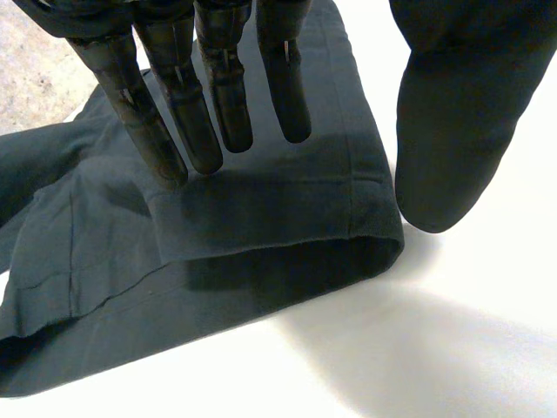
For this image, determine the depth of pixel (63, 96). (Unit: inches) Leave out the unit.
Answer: 28.9
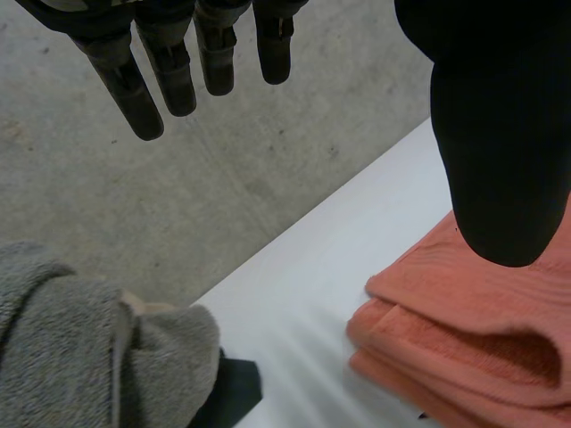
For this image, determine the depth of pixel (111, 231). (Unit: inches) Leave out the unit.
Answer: 24.1
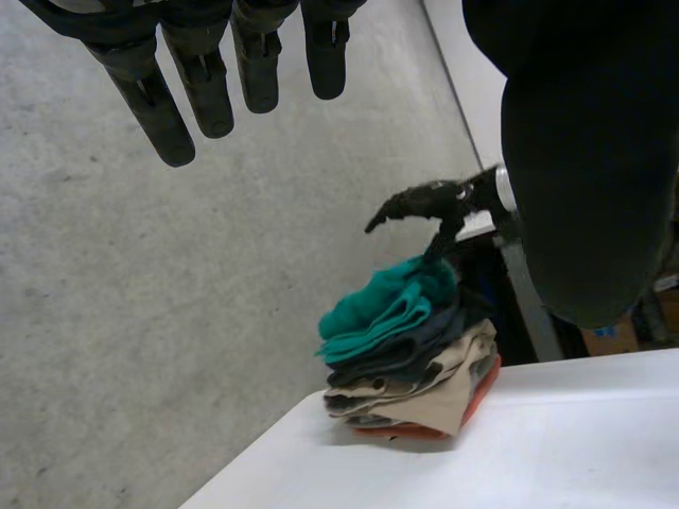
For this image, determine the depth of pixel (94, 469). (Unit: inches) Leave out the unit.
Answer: 23.5
